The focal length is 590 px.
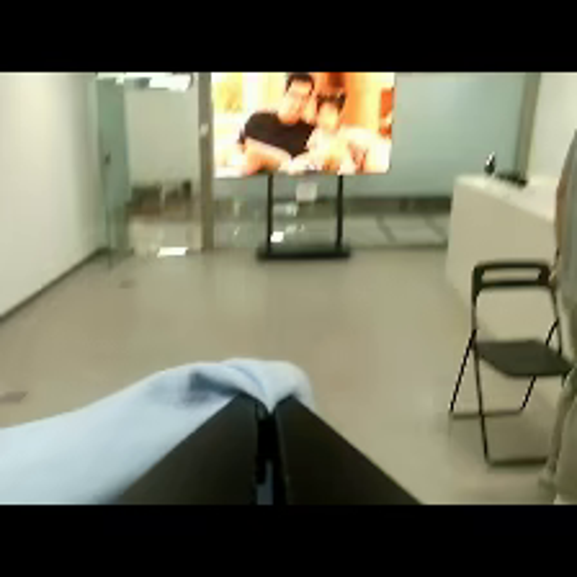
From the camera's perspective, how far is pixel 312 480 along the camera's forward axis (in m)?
0.108

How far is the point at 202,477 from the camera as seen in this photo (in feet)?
0.352

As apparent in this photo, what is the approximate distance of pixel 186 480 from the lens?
0.107m

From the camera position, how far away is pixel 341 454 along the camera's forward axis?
0.119 m

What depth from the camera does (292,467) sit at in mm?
117

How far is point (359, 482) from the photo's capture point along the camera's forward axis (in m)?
0.106

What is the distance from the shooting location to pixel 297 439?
12.8 cm

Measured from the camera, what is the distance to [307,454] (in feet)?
0.391

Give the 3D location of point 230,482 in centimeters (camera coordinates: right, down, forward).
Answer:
(-0.4, 3.1, 11.3)

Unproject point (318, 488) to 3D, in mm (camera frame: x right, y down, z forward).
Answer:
(12, 29, 104)

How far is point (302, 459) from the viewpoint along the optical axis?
11.8 cm
